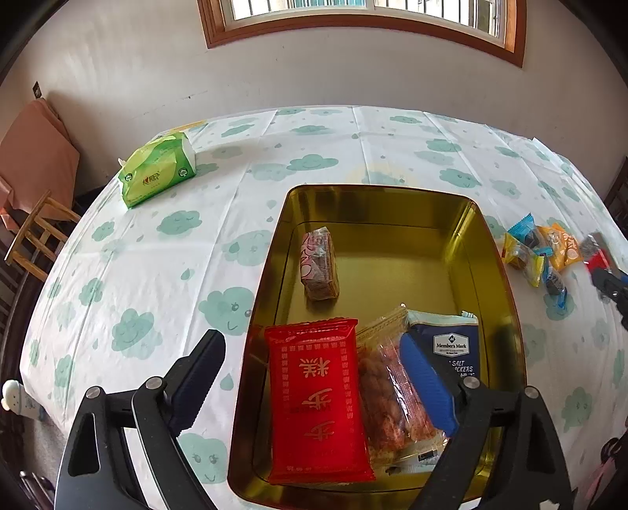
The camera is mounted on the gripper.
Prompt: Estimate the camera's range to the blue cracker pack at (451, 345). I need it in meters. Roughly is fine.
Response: 0.15

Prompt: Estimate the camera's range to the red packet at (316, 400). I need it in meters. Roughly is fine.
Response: 0.12

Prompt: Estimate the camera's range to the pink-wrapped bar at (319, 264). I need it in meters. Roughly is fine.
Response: 0.18

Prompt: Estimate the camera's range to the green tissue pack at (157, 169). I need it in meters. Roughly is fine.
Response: 0.29

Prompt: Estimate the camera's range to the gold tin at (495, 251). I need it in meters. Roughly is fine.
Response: 0.15

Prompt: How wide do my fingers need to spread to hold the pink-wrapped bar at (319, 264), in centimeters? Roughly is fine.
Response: 3

